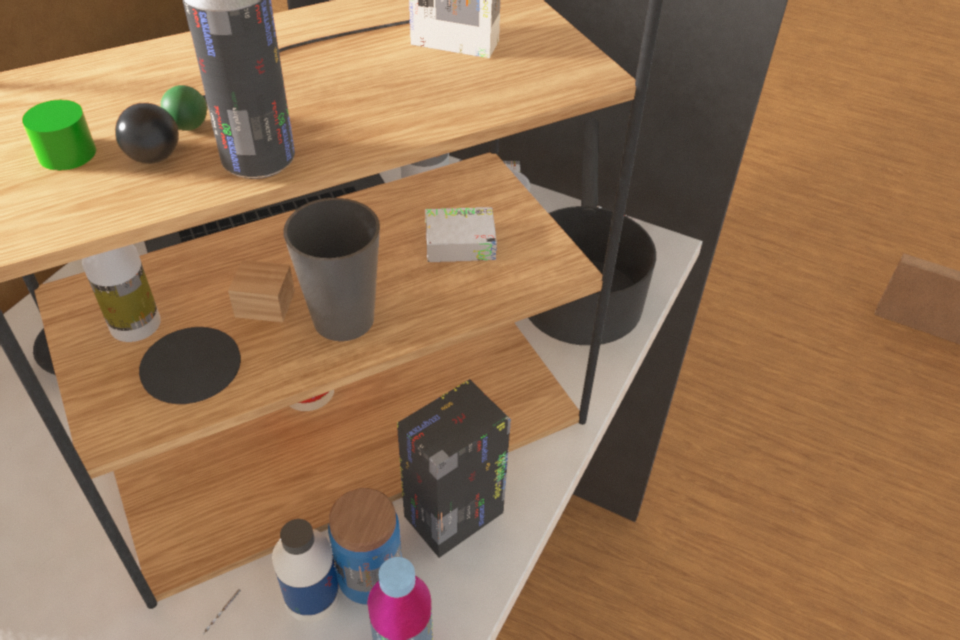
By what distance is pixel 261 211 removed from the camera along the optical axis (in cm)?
129.1

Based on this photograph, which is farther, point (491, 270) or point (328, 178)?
point (491, 270)

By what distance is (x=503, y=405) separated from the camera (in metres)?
1.057

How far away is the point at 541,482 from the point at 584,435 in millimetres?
85

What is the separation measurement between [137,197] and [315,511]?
45.2 centimetres

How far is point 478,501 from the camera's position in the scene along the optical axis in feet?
2.982

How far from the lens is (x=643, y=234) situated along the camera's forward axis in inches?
45.61

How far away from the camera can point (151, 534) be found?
929 mm

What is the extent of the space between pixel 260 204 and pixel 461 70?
21.8 centimetres

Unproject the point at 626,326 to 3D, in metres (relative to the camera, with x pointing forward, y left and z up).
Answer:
(1.139, -0.189, -0.008)

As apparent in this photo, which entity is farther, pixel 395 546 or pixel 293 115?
pixel 395 546

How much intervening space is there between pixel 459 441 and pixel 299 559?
182 mm

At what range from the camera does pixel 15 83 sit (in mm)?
706

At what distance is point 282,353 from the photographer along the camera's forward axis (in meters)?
0.811

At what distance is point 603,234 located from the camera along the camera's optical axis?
1211 millimetres

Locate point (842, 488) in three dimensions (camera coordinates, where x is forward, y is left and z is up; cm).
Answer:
(205.9, -84.5, -39.3)

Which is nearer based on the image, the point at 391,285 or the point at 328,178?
the point at 328,178
